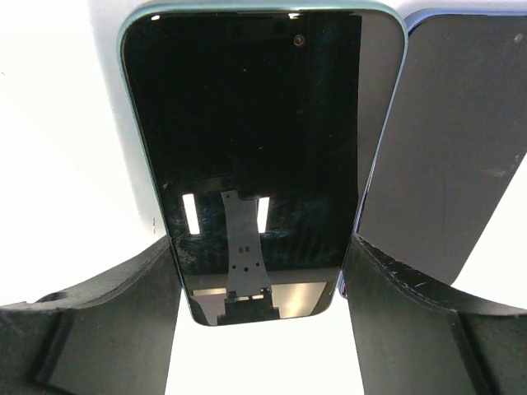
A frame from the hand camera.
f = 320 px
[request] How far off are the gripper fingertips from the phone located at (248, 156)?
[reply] 2.1 in
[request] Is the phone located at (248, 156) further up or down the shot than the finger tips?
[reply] up
